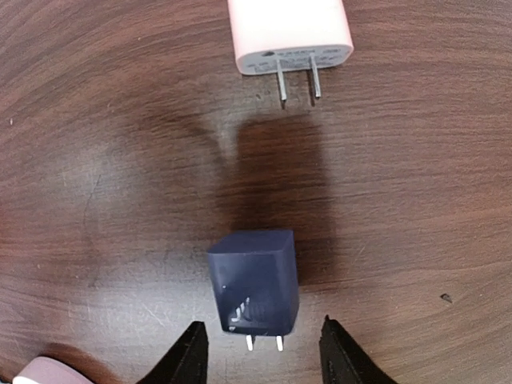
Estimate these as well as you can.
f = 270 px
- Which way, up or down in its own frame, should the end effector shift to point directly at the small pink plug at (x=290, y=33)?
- Up.
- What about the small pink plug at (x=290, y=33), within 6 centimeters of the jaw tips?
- No.
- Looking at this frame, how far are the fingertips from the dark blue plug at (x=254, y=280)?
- About 2.6 centimeters.
